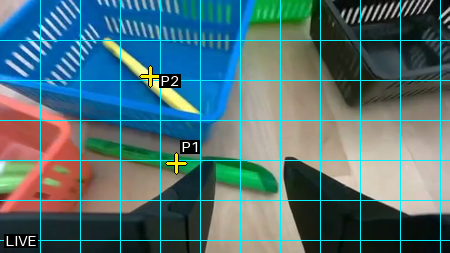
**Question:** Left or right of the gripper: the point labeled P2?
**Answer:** left

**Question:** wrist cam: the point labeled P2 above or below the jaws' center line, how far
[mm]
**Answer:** up 30

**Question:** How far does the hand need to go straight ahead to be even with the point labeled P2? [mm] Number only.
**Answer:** 94

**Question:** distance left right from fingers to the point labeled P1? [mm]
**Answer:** left 45

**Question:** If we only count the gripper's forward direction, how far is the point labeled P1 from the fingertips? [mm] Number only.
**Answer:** 46

